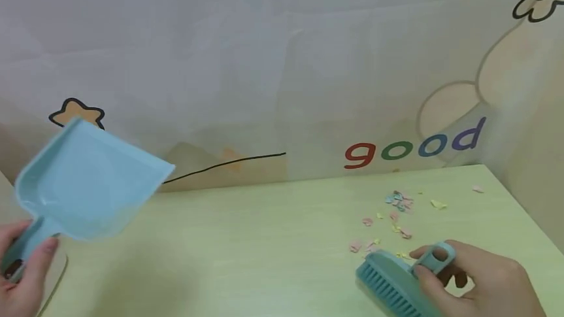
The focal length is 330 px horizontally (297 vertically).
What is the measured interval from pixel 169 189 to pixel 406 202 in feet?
1.481

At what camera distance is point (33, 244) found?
0.304 m

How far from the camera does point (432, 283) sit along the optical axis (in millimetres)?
372

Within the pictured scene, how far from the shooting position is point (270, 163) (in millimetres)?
646

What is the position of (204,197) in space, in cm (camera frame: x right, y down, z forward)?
(-15.6, 8.6, 65.0)

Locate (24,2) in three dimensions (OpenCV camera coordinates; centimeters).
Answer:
(-34.4, -23.3, 40.3)

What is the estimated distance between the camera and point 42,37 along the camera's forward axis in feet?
1.401

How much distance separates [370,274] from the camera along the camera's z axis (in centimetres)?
48.8

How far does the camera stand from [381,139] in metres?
0.643

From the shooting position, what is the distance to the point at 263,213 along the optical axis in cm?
63.4

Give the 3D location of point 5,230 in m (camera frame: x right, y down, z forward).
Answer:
(-0.266, 0.077, 0.288)

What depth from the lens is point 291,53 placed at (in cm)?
50.4

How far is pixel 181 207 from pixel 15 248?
338mm

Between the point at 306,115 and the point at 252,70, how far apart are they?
0.441 ft

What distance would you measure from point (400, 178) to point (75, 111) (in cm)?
61.3

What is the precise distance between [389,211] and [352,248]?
0.374 ft

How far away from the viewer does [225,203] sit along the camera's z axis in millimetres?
645

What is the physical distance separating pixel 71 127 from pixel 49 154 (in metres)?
0.043
